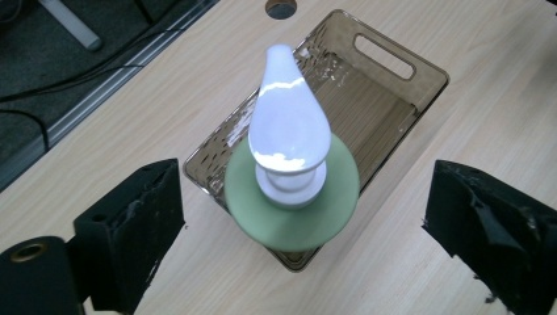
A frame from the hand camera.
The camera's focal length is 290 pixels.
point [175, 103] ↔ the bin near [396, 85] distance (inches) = 11.7
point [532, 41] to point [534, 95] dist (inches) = 3.3
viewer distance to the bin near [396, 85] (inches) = 14.4
